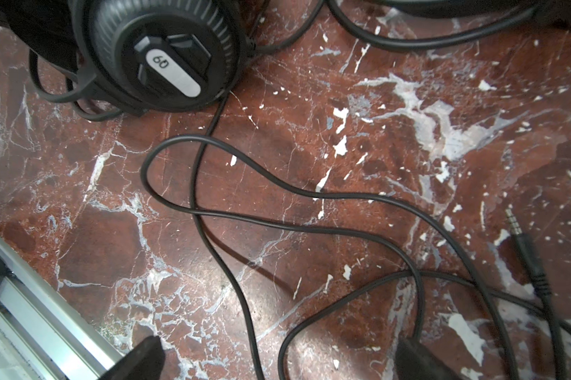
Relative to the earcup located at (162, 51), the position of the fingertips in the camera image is lower.
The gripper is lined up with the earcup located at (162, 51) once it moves 0.061 metres to the left and 0.103 metres up.
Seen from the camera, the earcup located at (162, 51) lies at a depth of 0.133 metres.
